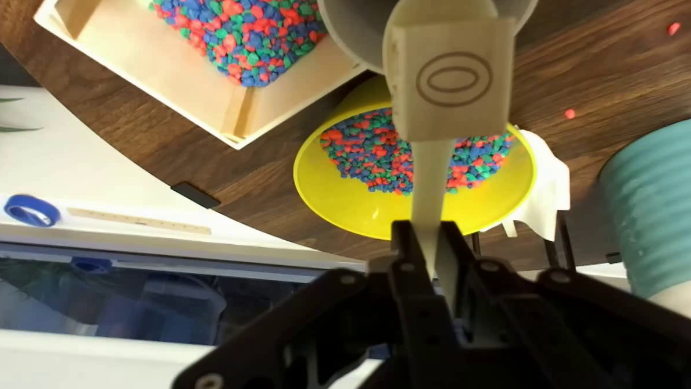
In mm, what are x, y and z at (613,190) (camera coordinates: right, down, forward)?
(218, -3, 344)

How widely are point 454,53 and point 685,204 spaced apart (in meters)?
0.27

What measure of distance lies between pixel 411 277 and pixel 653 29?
0.25 meters

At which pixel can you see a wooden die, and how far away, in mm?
[458, 77], 122 mm

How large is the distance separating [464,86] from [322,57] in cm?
16.0

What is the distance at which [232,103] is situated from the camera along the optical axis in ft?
0.98

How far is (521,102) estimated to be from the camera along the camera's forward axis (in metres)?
0.32

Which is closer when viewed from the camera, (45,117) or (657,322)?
(657,322)

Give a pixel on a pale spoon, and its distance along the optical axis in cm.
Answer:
[429, 181], 15.5 cm

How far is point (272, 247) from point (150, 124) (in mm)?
640

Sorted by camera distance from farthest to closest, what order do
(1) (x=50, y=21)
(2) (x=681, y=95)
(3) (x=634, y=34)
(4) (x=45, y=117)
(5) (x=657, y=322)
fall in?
(4) (x=45, y=117) → (2) (x=681, y=95) → (3) (x=634, y=34) → (1) (x=50, y=21) → (5) (x=657, y=322)

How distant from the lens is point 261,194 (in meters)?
0.46

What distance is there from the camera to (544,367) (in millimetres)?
79

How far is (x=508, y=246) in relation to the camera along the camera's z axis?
50.2 centimetres

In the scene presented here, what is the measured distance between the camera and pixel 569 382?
7.4 centimetres

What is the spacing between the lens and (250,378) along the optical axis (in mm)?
85

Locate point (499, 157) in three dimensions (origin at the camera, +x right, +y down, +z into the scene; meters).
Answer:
(0.114, -0.027, 0.314)

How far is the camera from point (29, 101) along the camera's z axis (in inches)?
40.00

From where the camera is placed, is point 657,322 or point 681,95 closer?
point 657,322
